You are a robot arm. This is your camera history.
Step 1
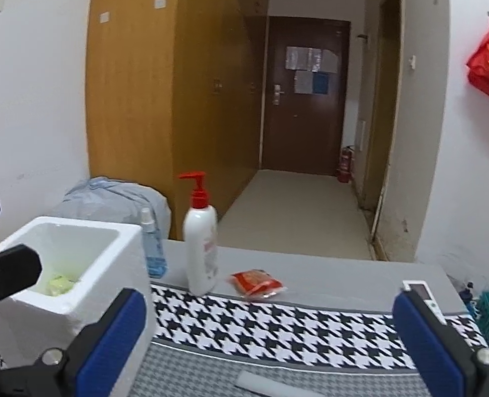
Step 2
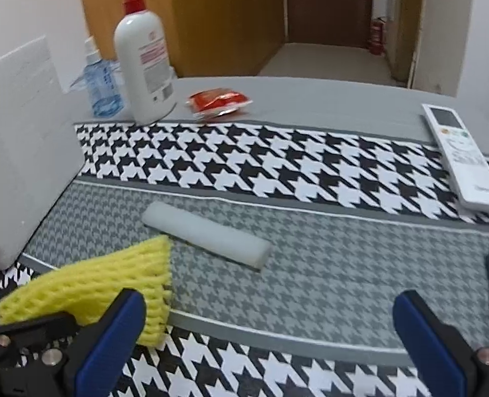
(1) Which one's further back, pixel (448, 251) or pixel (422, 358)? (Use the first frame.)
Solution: Pixel (448, 251).
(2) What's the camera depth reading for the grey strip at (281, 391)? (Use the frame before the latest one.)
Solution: 29.7 centimeters.
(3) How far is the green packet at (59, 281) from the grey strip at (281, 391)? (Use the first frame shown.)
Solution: 32.1 centimeters.
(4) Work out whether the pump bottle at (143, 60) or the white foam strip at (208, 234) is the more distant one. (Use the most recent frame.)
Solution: The pump bottle.
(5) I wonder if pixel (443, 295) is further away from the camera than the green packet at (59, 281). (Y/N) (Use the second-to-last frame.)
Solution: Y.
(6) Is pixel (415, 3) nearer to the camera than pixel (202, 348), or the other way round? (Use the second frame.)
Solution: Pixel (202, 348).
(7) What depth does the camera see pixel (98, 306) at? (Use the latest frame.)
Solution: 14.6 centimeters.
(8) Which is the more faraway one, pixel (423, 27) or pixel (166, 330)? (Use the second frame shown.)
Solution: Pixel (423, 27).
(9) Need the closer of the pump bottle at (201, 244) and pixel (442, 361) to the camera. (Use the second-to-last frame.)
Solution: Pixel (442, 361).
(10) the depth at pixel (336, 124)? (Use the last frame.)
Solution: 33.0 centimeters.
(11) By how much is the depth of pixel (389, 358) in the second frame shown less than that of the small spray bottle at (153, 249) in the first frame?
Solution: 37.7 centimeters.
